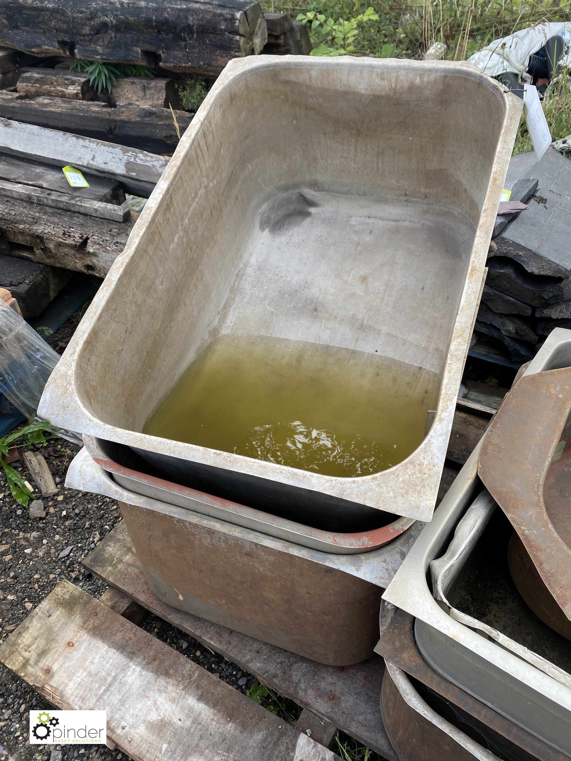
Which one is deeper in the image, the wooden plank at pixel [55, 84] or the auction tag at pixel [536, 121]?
The wooden plank.
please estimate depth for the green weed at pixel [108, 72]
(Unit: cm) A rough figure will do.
201 cm.
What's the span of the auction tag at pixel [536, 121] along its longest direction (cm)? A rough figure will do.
13 cm.
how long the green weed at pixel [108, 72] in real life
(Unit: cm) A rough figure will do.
23 cm.
